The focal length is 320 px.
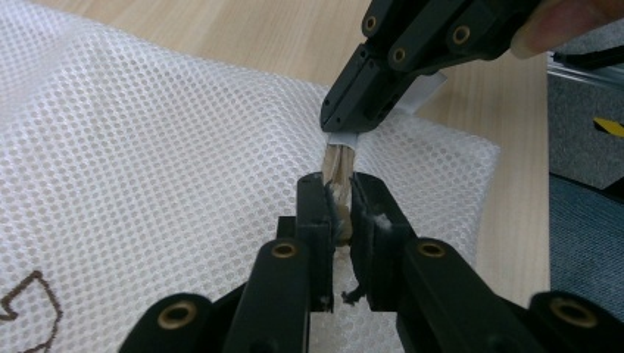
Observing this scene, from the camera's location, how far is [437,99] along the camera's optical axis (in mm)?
170

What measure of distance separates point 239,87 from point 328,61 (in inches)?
2.11

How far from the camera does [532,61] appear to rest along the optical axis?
184mm

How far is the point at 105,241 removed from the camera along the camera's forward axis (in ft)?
0.431

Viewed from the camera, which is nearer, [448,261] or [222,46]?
[448,261]

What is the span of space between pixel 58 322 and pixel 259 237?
0.263 ft

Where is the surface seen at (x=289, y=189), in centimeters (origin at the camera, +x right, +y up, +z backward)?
(-1.0, -0.5, -14.1)

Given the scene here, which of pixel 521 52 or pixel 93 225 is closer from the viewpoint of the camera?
pixel 521 52

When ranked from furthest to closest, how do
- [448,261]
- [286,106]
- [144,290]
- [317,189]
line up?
[286,106] → [144,290] → [317,189] → [448,261]

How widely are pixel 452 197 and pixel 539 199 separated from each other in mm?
46

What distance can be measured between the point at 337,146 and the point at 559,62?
117.2 centimetres

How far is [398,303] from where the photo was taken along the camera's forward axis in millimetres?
75

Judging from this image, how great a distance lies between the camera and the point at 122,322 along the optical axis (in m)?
0.120

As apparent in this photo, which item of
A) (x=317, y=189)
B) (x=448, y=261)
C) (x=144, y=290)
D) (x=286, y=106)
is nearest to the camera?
(x=448, y=261)

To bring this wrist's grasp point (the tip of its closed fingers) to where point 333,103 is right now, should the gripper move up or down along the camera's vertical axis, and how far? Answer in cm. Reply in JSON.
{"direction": "up", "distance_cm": 4.0}

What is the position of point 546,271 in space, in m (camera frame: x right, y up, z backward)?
(0.101, -0.041, -0.136)

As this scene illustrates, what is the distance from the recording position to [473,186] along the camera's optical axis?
14.2cm

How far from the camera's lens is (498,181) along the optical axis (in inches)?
5.98

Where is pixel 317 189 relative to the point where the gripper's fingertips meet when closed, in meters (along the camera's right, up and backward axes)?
(-0.008, 0.004, 0.024)

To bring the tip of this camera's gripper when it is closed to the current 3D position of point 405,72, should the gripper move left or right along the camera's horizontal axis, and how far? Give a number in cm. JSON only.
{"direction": "right", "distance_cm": 2.5}

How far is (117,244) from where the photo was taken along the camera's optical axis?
0.131 metres

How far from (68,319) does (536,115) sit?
0.765 feet

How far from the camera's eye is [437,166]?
14.6cm

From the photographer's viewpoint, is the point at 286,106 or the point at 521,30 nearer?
the point at 521,30

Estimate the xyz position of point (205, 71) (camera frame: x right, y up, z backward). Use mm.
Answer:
(-56, 55, -166)

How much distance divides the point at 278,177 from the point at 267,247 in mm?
74

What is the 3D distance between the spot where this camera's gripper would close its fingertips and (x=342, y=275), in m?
0.027
